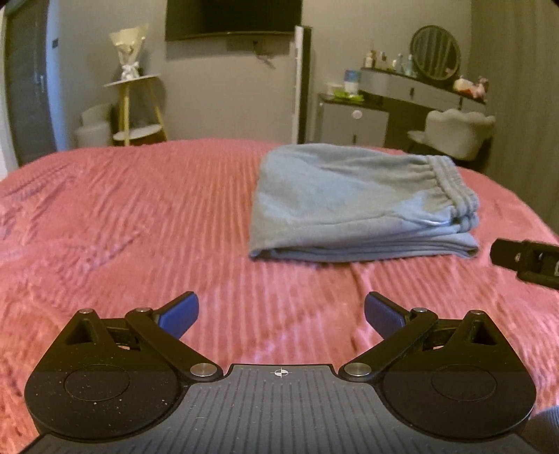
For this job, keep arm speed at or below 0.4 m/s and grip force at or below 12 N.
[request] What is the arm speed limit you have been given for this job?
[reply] The arm speed limit is 0.4 m/s.
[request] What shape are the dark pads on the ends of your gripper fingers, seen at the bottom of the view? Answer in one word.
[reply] Round
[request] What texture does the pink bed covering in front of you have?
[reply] Fine ribbed lines
[request] Is the bouquet @ (129, 48) farther from the camera than pixel (374, 191)? (yes/no)
[reply] Yes.
[request] So how far away from us is the small cabinet @ (353, 118) in this picture (centimetres)?
[reply] 141.2 cm, roughly.
[request] Determine whether pixel (324, 171) or the wall TV @ (230, 16) is closer to the camera.
[reply] Closer: pixel (324, 171)
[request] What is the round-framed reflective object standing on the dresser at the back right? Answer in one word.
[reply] Mirror
[request] Who is nearer to the camera, the pink ribbed bedspread @ (139, 227) or the white chair @ (457, 133)?
[reply] The pink ribbed bedspread is closer to the camera.
